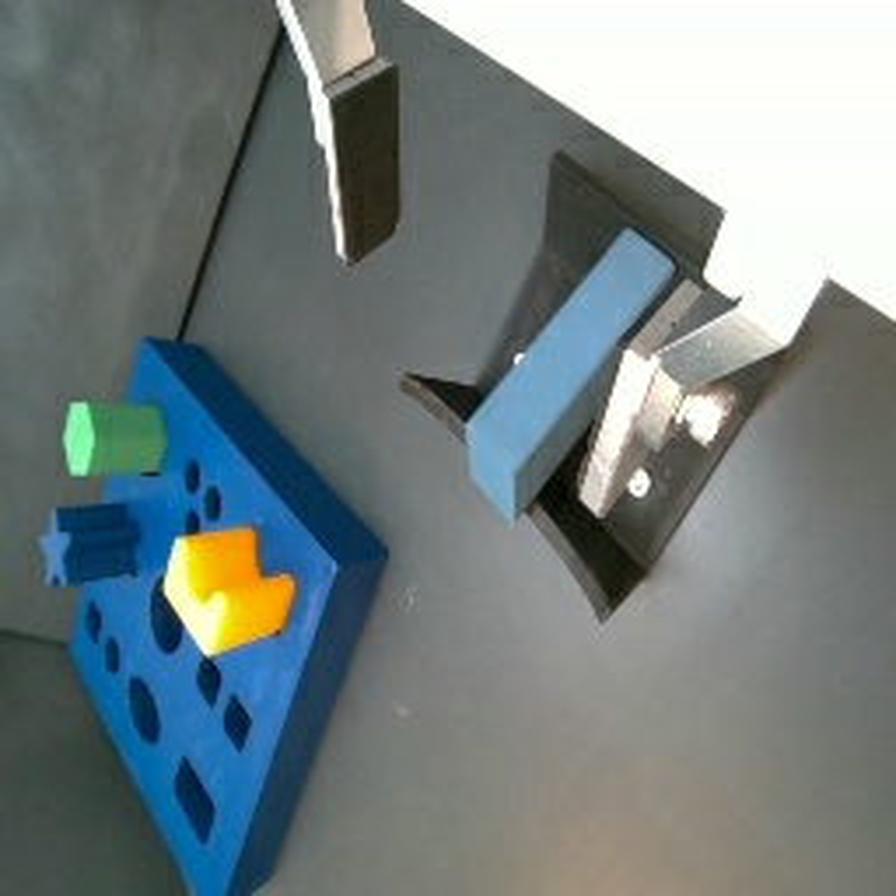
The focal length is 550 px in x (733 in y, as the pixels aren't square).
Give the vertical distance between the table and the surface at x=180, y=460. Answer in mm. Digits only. 50
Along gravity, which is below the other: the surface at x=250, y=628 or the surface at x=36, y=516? surface at x=36, y=516
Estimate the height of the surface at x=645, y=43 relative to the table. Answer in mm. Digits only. 212
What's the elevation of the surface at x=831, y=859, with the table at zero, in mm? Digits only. 0
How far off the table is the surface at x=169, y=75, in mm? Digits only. 51
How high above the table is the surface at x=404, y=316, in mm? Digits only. 0
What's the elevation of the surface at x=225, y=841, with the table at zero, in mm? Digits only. 50
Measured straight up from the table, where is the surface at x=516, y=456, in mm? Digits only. 95
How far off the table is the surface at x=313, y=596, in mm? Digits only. 50
